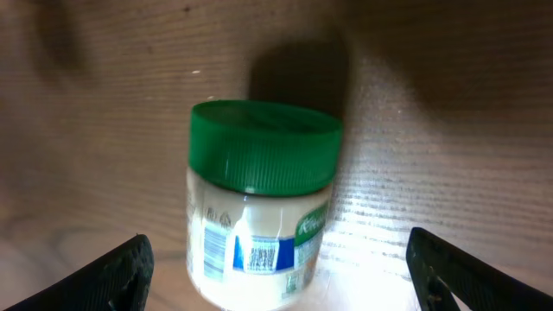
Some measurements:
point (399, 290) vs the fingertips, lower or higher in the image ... lower
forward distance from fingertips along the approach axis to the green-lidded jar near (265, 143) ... 1.6 cm
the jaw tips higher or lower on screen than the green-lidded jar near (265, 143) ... lower
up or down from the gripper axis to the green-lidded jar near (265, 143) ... up
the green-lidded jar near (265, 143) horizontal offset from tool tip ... left: 0.3 cm
